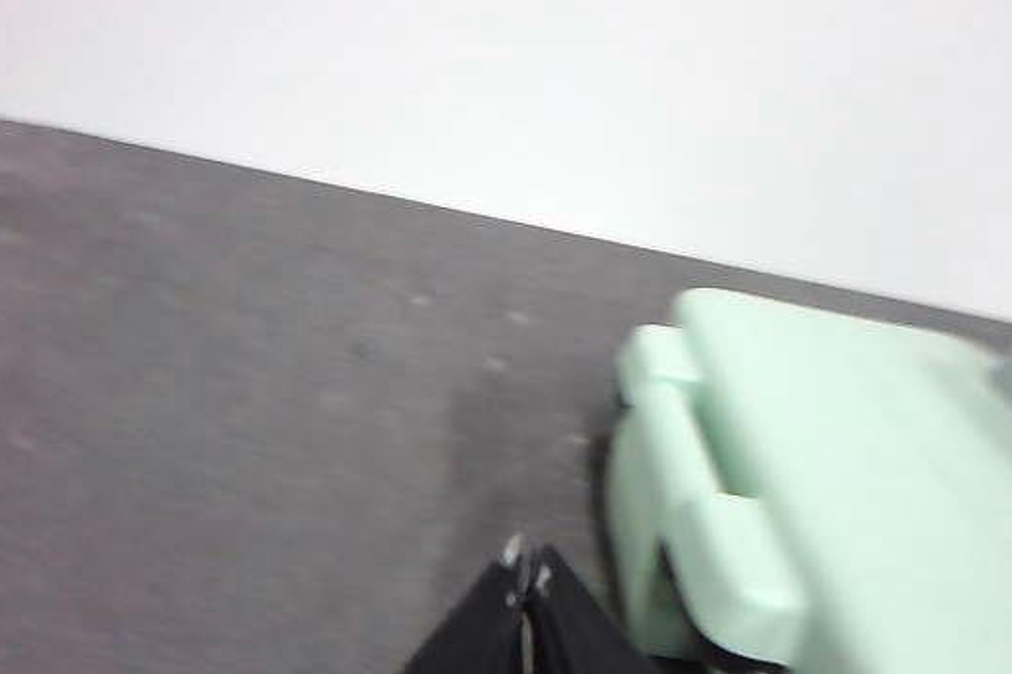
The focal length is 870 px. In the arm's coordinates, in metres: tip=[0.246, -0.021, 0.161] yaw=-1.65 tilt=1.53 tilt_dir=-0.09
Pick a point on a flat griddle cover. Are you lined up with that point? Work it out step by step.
Flat griddle cover: pixel (897, 542)
Where the gripper would land if it went straight down: below the image
Error right in the image ≈ 0.124 m
Error up in the image ≈ 0.117 m
Image right, in the arm's axes = (cos(yaw), sin(yaw)) = (cos(-1.65), sin(-1.65)) = (-0.079, -0.997)
Image up, in the arm's axes = (-sin(yaw), cos(yaw)) = (0.997, -0.079)
Move = error right × image right + error up × image up = 0.124 × (-0.079, -0.997) + 0.117 × (0.997, -0.079) = (0.107, -0.133) m
Goal = tip + move = (0.246, -0.021) + (0.107, -0.133) = (0.353, -0.154) m
Distance to move = √(0.107² + (-0.133)²) = 0.171 m
Lined up (within 0.02 m)? 0.171 ≥ 0.02, so no
